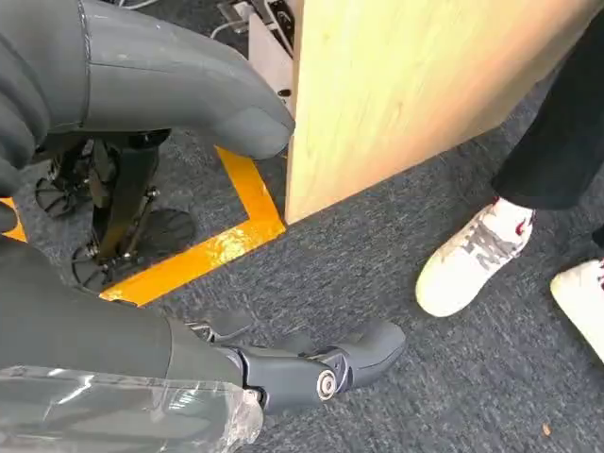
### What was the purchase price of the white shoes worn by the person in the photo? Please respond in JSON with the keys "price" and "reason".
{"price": null, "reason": "The price of the shoes cannot be determined from the photo."}

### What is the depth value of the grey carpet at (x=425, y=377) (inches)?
30.2 inches

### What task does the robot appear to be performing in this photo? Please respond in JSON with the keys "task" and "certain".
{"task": "possibly reaching toward or handling a light wooden panel", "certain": false}

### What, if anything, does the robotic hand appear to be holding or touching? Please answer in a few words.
Possibly a light wooden panel.

